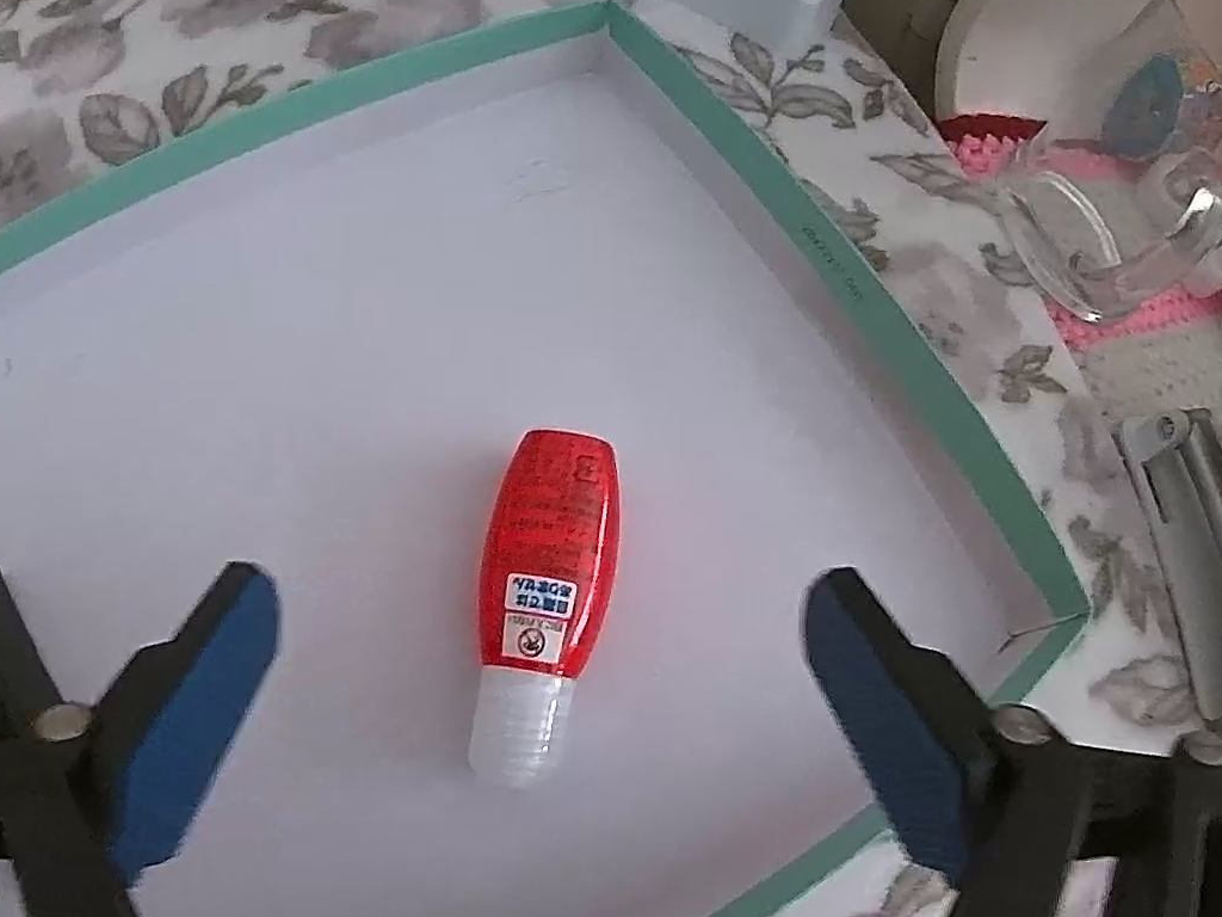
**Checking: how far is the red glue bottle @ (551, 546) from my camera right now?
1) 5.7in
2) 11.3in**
1)

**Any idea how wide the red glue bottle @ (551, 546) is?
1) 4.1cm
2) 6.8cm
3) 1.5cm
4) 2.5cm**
4)

